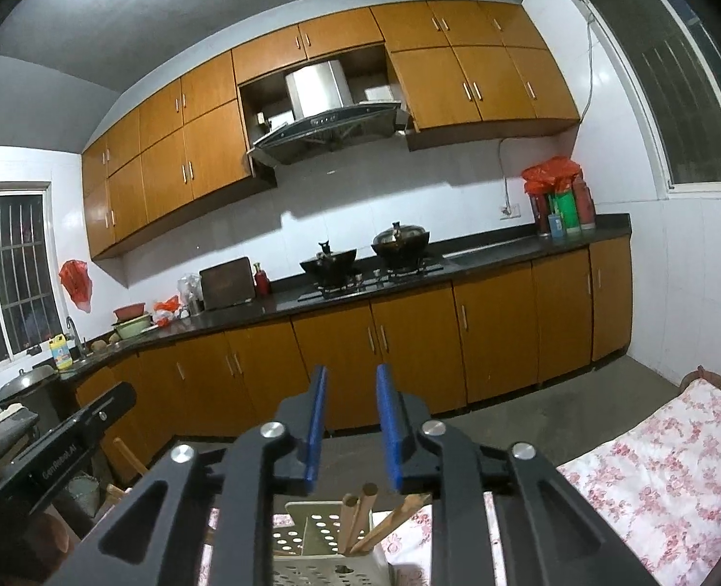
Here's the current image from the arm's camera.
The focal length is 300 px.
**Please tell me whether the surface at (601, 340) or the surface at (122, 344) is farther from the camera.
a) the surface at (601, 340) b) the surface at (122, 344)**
b

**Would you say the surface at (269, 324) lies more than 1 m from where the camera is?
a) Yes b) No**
a

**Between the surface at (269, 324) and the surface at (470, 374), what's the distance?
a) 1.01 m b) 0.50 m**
a

